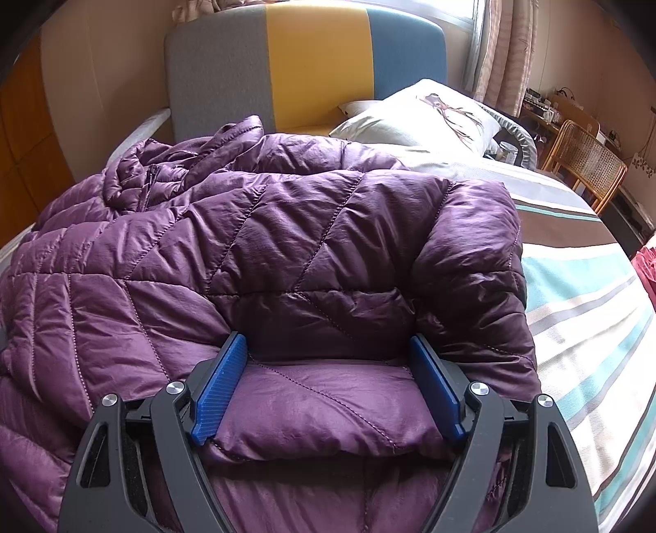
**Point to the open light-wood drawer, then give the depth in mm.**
I don't see the open light-wood drawer anywhere in the frame.

**Where along the depth axis is the point at column 317, row 125, counting from the camera?**
Around 780 millimeters.

**i need the depth for the point at column 362, row 204**
It's about 102 millimeters away.

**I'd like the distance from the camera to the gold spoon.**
I can't spot any gold spoon.

**Which is nearer in depth, the pillow or the point at column 454, row 160?**
Pretty sure it's the point at column 454, row 160.

